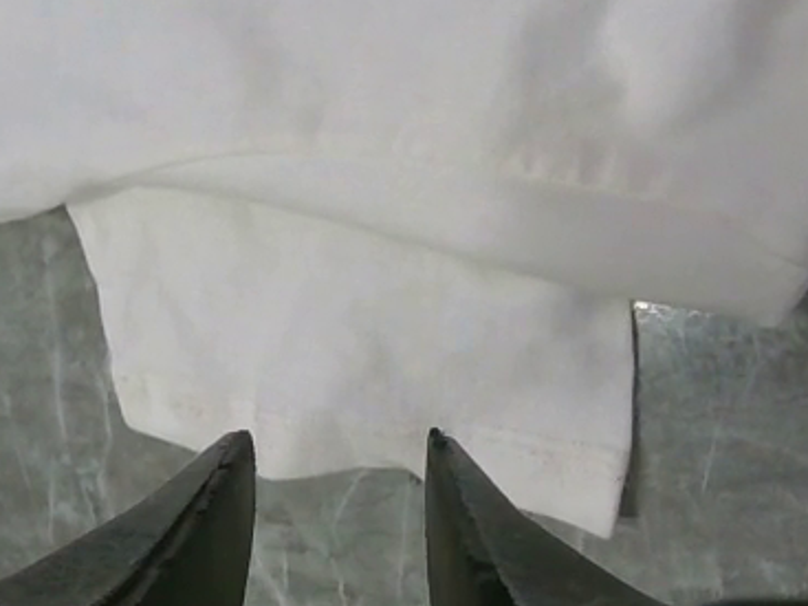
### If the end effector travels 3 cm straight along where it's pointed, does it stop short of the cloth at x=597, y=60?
yes

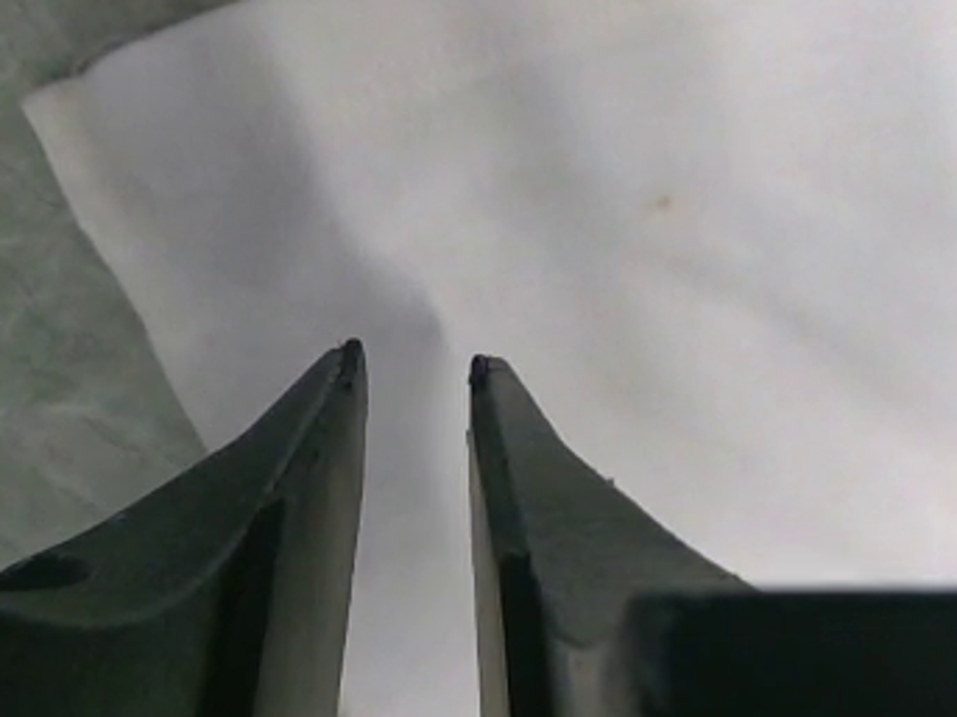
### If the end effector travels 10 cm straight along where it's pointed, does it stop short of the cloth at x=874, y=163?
no

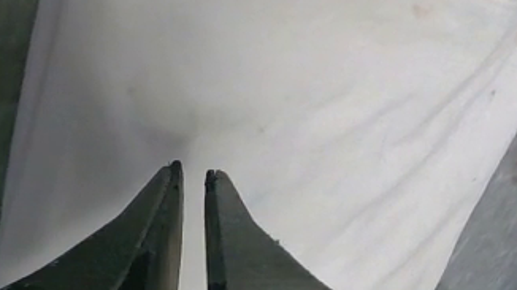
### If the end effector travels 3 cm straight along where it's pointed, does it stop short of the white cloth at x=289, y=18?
yes

